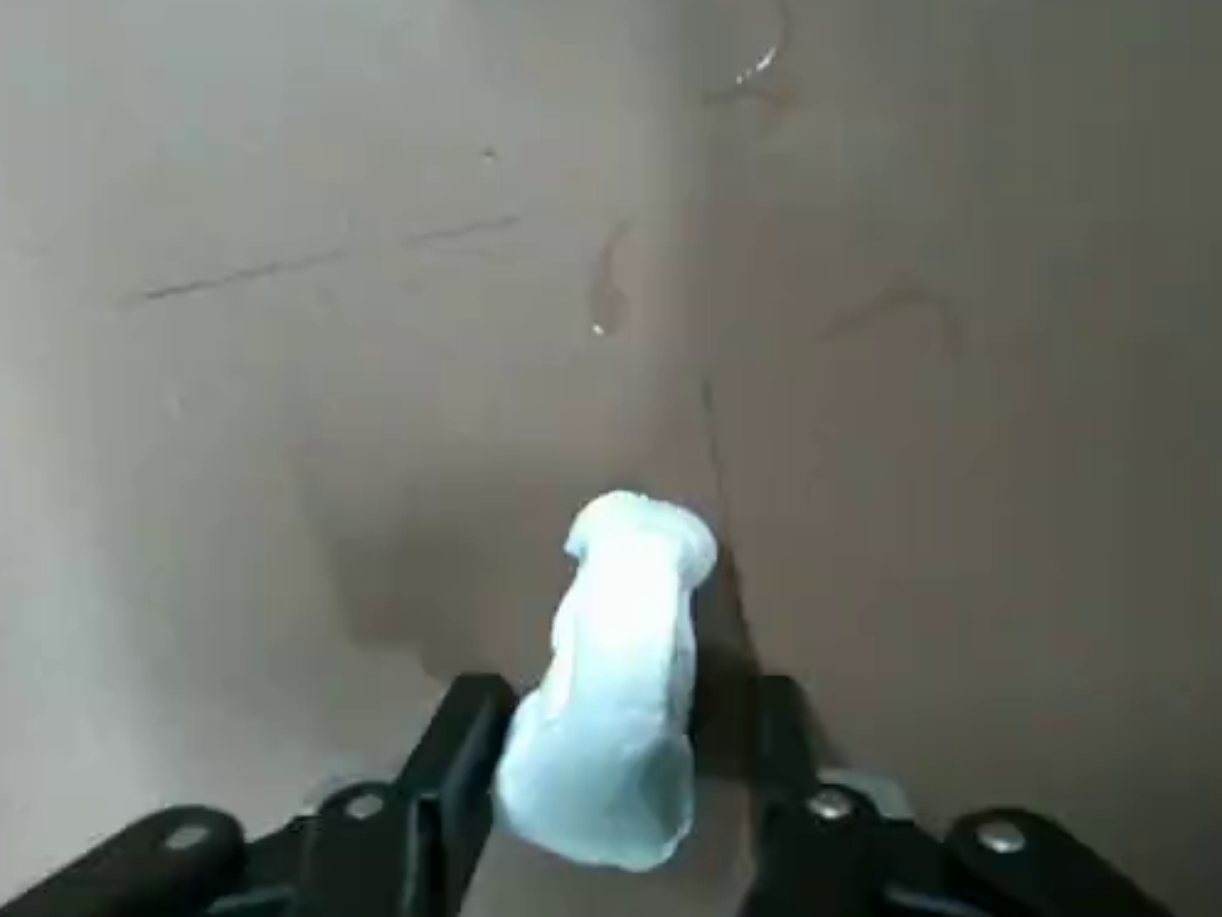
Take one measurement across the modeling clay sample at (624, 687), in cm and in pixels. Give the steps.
Physical size ≈ 5.3 cm
Opposite edges: (576, 864), (675, 502)
Size in pixels = √((675 − 576)² + (864 − 502)²) = 375 px
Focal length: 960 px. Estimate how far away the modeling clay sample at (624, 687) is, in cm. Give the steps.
Distance from the camera = focal length × physical size / size in pixels = 960 × 5.3 / 375 = 13.6 cm
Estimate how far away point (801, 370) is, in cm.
14.6
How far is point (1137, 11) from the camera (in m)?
0.14
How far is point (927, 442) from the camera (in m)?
0.15
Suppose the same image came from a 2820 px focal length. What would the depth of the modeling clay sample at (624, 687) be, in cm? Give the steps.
Distance from the camera = focal length × physical size / size in pixels = 2820 × 5.3 / 375 = 39.9 cm
